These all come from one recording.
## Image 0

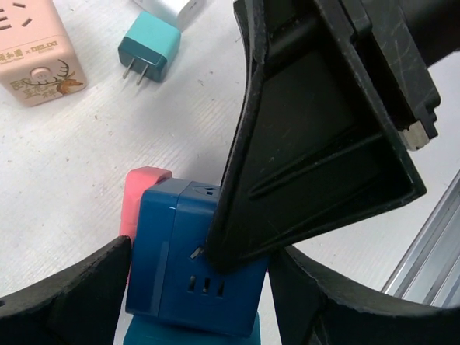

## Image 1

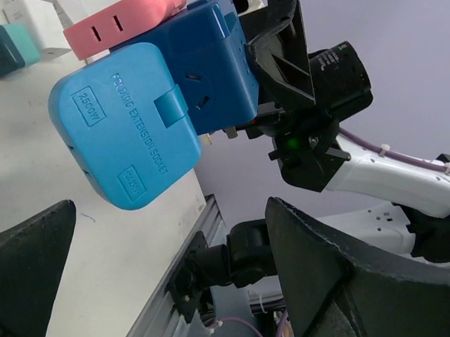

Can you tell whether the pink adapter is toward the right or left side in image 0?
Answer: Left.
